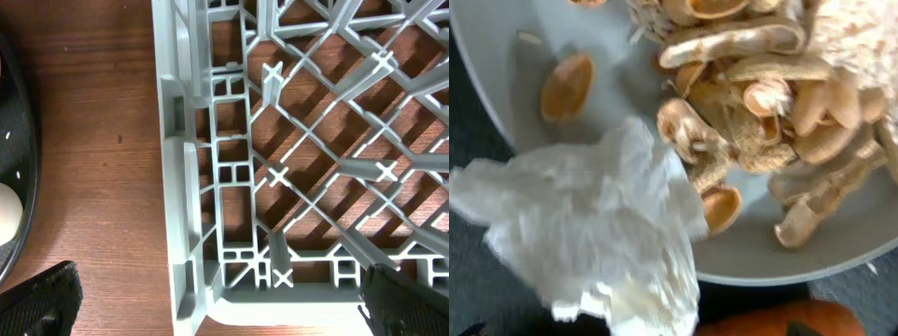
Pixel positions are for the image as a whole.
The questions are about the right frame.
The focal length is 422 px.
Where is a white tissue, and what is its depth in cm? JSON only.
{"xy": [582, 239], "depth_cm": 9.3}
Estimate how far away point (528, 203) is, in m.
0.09
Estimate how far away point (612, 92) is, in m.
0.12
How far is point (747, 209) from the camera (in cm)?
14.0
